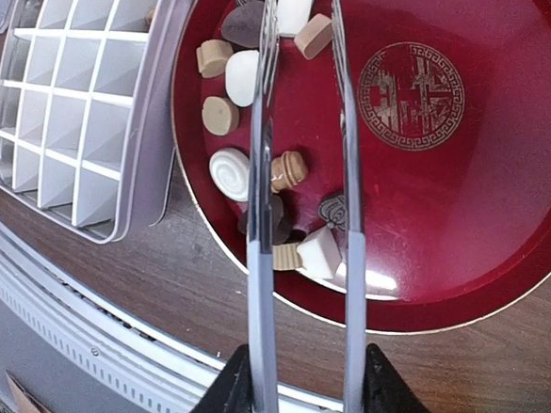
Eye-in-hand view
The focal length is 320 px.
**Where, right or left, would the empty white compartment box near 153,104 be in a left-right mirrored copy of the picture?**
Right

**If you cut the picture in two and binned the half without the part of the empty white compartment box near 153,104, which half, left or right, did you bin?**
Right

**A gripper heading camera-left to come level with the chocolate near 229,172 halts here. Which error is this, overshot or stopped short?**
Stopped short

